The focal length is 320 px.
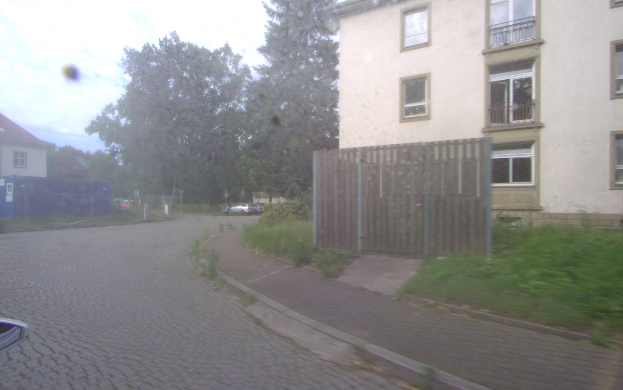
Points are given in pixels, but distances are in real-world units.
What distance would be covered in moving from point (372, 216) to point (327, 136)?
1615cm

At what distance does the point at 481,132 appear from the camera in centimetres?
1495

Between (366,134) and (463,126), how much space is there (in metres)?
4.86

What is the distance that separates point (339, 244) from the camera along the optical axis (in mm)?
8030

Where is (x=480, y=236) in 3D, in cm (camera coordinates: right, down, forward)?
(349, 70, 659)

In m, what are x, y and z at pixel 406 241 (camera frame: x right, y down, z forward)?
(2.14, 0.90, 7.23)

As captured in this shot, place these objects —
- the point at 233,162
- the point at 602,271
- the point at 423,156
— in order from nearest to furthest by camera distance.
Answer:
the point at 602,271
the point at 423,156
the point at 233,162

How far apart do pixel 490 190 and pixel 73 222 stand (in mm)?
23392

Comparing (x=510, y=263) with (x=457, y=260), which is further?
(x=457, y=260)

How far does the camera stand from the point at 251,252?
9.47 m

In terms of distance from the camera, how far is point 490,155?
6.52 metres

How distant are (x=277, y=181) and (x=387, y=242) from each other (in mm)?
12725

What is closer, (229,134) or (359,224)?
(359,224)

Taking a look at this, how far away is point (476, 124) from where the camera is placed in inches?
593

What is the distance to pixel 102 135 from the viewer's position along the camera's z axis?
203ft

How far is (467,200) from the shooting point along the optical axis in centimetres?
671

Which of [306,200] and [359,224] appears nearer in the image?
[359,224]

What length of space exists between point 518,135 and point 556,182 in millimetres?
2463

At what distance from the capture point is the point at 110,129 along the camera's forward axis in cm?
6115

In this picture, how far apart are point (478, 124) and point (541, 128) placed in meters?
2.46

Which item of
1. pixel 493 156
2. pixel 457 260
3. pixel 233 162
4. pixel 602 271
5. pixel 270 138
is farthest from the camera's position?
pixel 233 162

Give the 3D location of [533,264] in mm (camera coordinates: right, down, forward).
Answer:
(3753, 1025, 5398)

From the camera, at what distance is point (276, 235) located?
1017 centimetres
